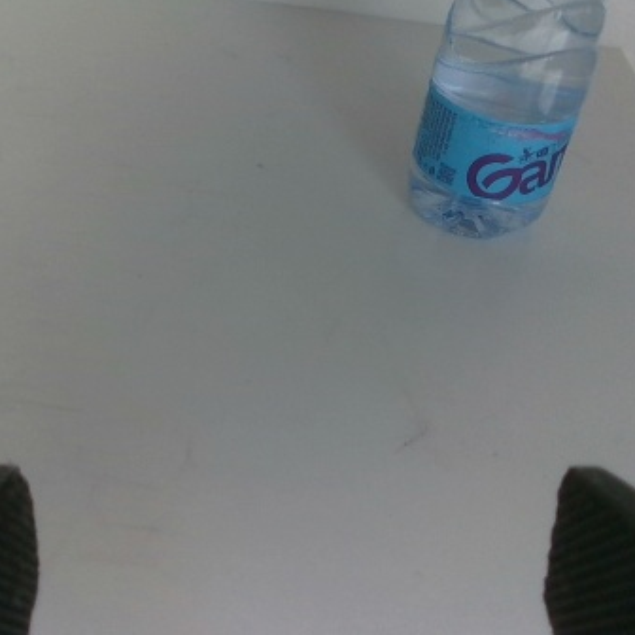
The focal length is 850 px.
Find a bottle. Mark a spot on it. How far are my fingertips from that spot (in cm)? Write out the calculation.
Where the fingertips would meet: at (300, 521), depth ≈ 11.9 cm
Bottle: at (514, 59), depth ≈ 34.8 cm
Forward = object depth − fingertip depth = 34.8 − 11.9 = 22.9 cm
Right of the fingertips ≈ 10.0 cm
Down from the fingertips ≈ -12.7 cm
Distance = √(forward² + right² + down²) = √(22.9² + 10.0² + (-12.7)²) = 28.0 cm
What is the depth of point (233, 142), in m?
0.447
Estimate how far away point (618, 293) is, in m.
0.382
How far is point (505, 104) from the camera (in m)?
0.355
